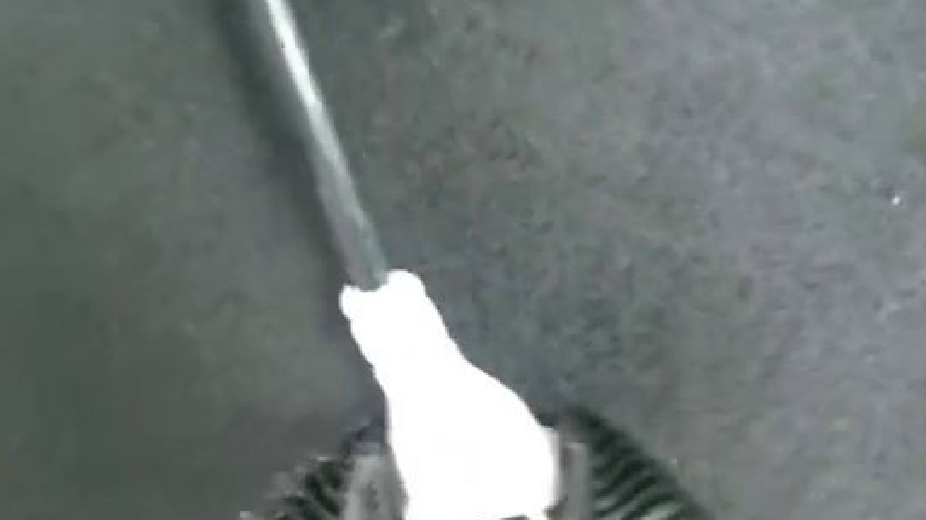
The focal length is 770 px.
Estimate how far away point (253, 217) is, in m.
0.106
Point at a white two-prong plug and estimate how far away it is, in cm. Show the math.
Pixel: (440, 399)
Edge pixels: (387, 440), (521, 400)
Apparent size = √((521 - 387)² + (440 - 400)²) = 140 px
Physical size ≈ 2.1 cm
Depth = focal length · physical size / apparent size = 770 · 2.1 / 140 = 11.6 cm
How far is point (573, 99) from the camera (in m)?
0.099
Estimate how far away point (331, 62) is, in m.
0.096
